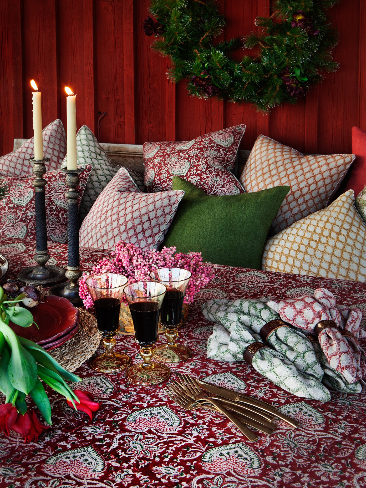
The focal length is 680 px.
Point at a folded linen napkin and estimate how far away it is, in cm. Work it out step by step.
Pixel: (263, 361)
Edges: (212, 332), (329, 398)
Size in the image = √((329 - 212)² + (398 - 332)²) = 134 px
Real size ≈ 22.0 cm
Depth = focal length · real size / size in the image = 680 · 22.0 / 134 = 111.6 cm
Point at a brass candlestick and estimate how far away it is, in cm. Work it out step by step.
Pixel: (72, 242)
Edges: (69, 300), (73, 170)
Size in the image = √((73 - 69)² + (300 - 170)²) = 130 px
Real size ≈ 26.1 cm
Depth = focal length · real size / size in the image = 680 · 26.1 / 130 = 136.5 cm
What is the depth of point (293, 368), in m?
1.086
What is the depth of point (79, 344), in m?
1.174
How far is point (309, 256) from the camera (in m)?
1.875
